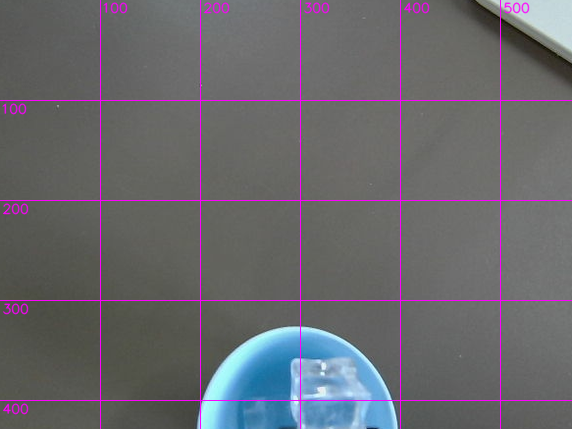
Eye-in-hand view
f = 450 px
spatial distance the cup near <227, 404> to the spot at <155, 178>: 15 cm.
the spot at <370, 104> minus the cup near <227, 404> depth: 10 cm.
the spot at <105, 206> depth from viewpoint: 29 cm.
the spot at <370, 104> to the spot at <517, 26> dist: 14 cm.
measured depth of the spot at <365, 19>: 35 cm.
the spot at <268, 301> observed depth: 27 cm.
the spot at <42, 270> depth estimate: 28 cm.
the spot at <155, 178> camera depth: 30 cm.
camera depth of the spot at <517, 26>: 35 cm.
